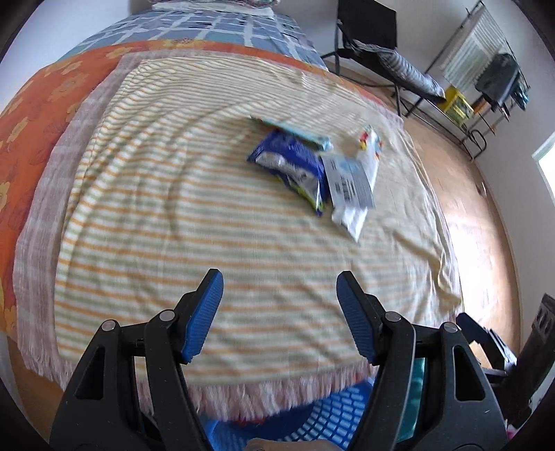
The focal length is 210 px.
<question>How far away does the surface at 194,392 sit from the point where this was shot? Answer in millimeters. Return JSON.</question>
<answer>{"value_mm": 117}</answer>
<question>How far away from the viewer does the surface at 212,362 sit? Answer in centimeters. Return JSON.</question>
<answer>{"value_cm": 13}</answer>
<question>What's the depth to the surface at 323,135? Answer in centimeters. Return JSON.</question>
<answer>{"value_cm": 29}</answer>
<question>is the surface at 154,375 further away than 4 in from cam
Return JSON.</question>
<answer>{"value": false}</answer>
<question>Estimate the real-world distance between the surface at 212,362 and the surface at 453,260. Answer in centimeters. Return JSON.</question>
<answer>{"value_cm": 42}</answer>
